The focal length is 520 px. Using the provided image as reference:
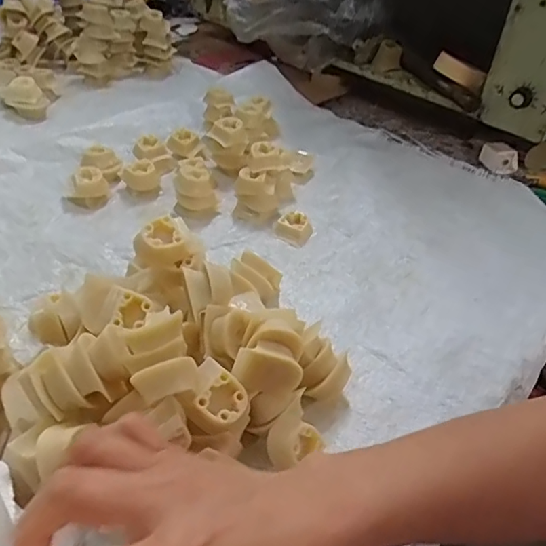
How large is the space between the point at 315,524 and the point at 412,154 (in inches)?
24.36

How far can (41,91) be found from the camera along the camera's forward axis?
2.492 ft

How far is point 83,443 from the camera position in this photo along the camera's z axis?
8.54 inches

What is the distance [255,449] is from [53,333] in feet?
0.586

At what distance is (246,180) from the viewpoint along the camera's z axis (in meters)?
0.571

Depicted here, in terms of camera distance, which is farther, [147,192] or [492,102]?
[492,102]

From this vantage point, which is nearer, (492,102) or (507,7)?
(507,7)

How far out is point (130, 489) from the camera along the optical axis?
7.99 inches

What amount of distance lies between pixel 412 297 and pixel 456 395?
0.376 ft

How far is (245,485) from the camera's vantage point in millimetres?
226

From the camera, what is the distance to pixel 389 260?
553 millimetres

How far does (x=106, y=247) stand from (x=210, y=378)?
25.4cm

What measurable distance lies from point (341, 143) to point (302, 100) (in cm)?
11.9

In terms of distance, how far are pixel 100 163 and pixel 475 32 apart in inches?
21.50

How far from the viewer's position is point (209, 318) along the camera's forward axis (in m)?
0.382

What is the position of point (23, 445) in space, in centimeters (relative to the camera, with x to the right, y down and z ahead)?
(-14.5, 10.1, 29.9)

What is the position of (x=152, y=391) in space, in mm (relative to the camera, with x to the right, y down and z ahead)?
(-71, 70, 303)

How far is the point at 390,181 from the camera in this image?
671 mm

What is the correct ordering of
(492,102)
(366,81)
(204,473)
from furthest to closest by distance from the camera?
(366,81) > (492,102) > (204,473)

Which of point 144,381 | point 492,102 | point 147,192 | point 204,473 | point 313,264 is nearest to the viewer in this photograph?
point 204,473

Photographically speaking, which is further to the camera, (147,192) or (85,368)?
(147,192)

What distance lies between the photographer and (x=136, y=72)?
919 mm

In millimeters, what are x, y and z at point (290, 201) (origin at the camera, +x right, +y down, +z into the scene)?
(21, -85, 625)
